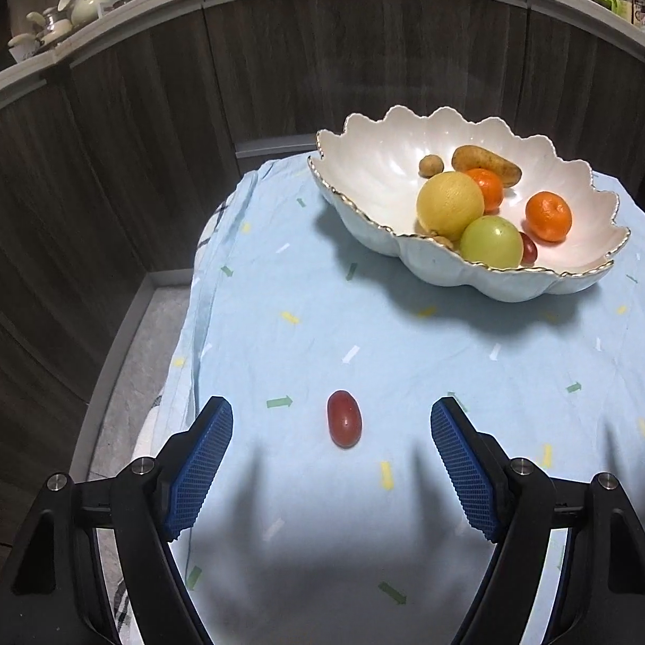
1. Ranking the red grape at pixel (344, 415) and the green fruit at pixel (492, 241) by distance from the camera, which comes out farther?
green fruit
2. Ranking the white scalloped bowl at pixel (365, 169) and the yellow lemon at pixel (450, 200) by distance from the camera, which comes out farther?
white scalloped bowl
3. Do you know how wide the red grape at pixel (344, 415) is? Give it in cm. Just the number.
1.7
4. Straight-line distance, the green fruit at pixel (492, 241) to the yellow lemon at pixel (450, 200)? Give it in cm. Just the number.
4.5
